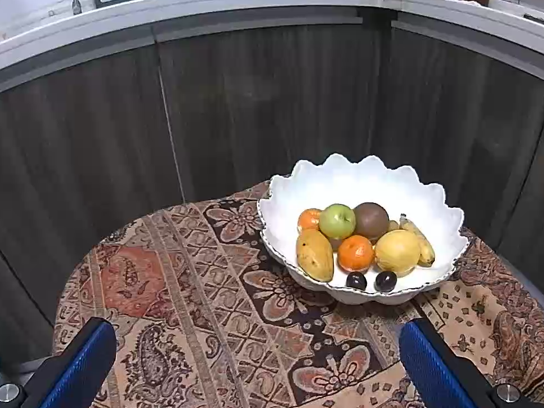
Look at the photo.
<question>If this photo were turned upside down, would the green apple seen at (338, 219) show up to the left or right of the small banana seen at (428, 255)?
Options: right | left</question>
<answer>right</answer>
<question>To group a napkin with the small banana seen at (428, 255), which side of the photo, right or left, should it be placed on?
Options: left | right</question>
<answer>right</answer>
